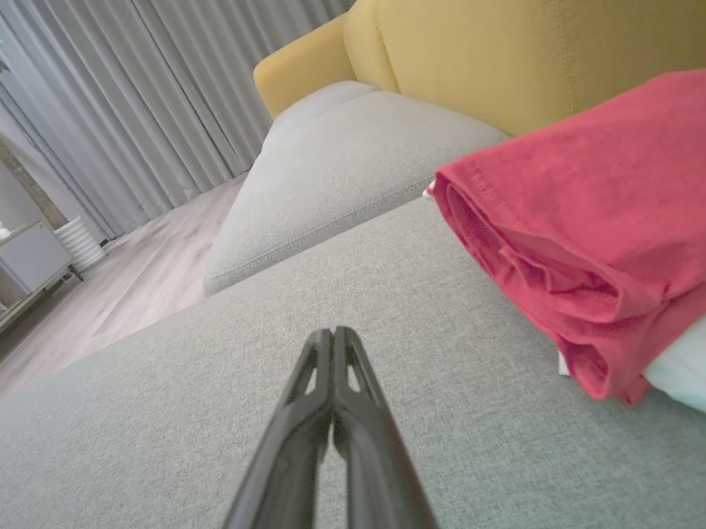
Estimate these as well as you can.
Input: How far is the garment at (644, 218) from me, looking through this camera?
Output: Roughly 0.5 ft from the viewpoint.
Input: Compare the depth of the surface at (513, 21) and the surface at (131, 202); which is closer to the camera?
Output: the surface at (513, 21)
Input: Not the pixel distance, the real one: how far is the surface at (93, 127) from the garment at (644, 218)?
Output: About 13.4 ft apart.
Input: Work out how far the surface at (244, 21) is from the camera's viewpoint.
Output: 10.5 ft from the camera.
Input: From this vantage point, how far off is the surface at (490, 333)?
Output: 0.7 ft, roughly.
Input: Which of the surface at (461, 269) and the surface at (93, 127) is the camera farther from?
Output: The surface at (93, 127), it's more distant.
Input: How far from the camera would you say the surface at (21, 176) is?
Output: Approximately 9.2 ft.
